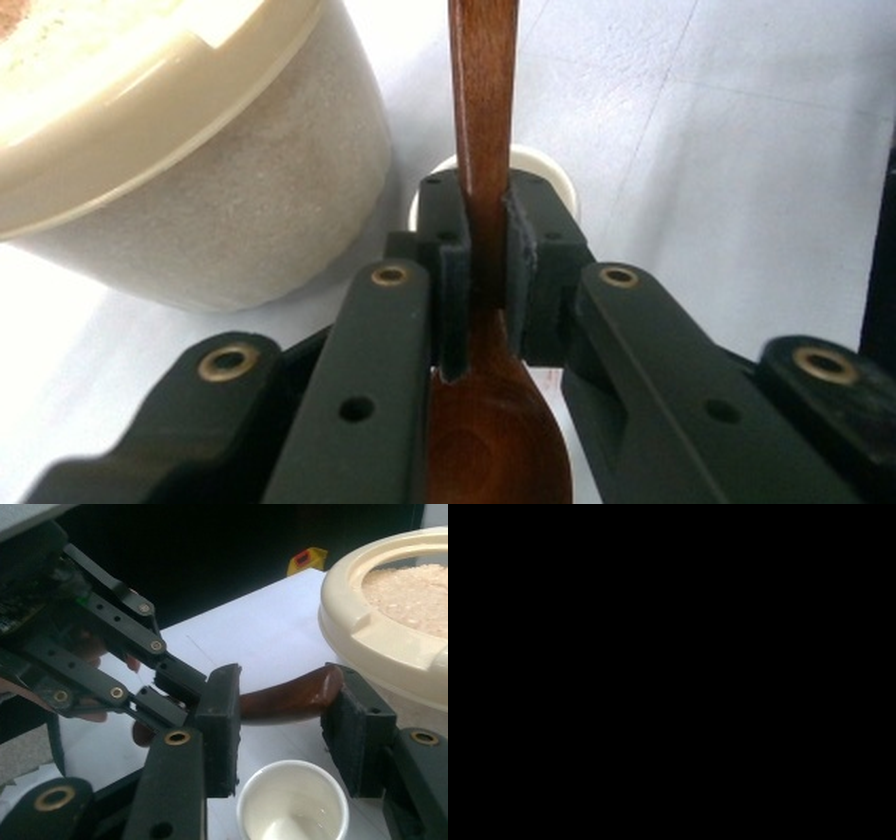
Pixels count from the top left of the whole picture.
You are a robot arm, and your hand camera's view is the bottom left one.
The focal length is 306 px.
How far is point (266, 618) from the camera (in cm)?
48.5
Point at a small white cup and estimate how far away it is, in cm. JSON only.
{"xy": [293, 804], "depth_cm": 21.8}
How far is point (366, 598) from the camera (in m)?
0.190
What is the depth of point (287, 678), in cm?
36.5
